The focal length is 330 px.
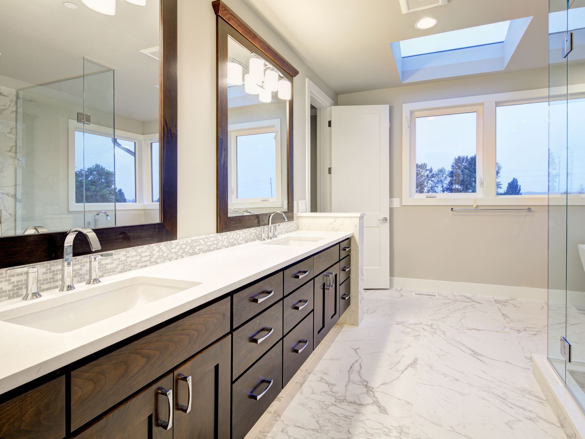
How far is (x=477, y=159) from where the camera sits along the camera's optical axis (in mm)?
3546

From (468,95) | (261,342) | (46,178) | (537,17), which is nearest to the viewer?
(46,178)

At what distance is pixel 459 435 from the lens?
145 cm

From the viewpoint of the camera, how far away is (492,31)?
316cm

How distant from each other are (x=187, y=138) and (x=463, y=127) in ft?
10.6

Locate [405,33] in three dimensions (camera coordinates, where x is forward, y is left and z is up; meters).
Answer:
(2.56, -0.91, 1.48)

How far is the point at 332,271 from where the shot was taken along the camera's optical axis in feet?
7.25

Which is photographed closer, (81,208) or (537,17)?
(81,208)

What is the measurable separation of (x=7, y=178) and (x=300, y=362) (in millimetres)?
1426

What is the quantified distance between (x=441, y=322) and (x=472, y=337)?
313 millimetres

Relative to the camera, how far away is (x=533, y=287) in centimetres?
337

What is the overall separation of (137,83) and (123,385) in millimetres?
1166

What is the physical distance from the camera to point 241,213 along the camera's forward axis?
214 centimetres

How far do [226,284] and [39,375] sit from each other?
0.56 meters

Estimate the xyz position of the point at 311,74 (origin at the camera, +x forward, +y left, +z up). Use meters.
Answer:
(3.29, -0.20, 1.47)

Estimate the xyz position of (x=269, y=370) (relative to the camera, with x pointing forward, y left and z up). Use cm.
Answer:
(138, 10, -64)

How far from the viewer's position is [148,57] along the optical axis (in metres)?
1.45

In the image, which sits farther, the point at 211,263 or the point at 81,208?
the point at 211,263

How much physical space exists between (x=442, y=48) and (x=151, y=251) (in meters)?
3.59

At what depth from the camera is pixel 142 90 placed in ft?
4.63

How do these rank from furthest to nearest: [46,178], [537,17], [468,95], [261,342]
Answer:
[468,95] > [537,17] > [261,342] > [46,178]

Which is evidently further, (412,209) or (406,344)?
(412,209)

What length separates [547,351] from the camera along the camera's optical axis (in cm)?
188
